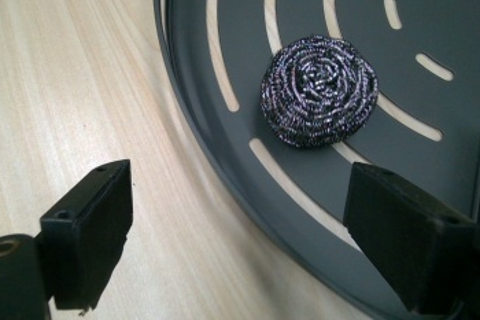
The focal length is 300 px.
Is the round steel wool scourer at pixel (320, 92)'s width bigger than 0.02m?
yes

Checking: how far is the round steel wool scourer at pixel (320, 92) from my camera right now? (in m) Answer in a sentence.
The round steel wool scourer at pixel (320, 92) sits 0.149m from the camera.

